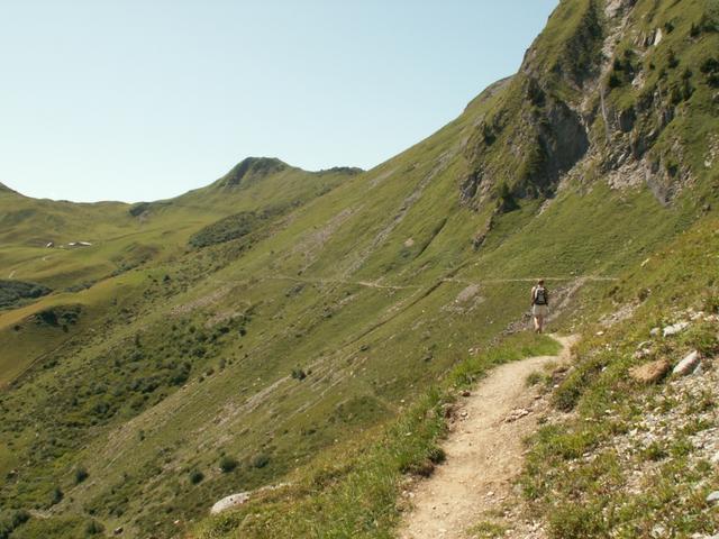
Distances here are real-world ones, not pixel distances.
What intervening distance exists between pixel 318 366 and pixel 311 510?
5500 cm

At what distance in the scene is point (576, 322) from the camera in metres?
29.9

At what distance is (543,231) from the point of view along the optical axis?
67562mm

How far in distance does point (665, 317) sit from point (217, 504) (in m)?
19.7

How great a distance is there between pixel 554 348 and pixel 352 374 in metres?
40.3

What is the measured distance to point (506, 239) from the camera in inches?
2904

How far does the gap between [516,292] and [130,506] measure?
163 feet

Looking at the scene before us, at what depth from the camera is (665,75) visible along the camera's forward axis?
212 ft

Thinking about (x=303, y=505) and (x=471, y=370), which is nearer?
(x=303, y=505)

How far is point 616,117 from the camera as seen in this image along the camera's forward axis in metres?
69.9

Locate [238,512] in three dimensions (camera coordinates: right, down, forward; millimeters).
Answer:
(-4416, 8894, 19578)

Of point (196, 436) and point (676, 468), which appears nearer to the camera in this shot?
point (676, 468)

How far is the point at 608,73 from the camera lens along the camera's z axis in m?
75.2

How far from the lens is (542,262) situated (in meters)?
60.4

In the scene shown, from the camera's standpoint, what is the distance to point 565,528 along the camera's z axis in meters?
10.8

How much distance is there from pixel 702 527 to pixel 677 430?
3.55 meters

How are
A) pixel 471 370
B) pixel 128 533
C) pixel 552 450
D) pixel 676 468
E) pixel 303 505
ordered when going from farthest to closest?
pixel 128 533 > pixel 471 370 > pixel 303 505 > pixel 552 450 > pixel 676 468

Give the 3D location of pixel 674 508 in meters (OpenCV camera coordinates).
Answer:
(5.72, 4.33, 9.72)

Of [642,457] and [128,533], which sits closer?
[642,457]

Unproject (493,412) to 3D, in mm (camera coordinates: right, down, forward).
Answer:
(4631, 4941, 18469)

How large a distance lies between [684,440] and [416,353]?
46.5m

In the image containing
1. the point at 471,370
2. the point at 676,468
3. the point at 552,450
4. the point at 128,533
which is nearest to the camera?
the point at 676,468

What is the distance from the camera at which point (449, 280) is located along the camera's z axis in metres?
72.7
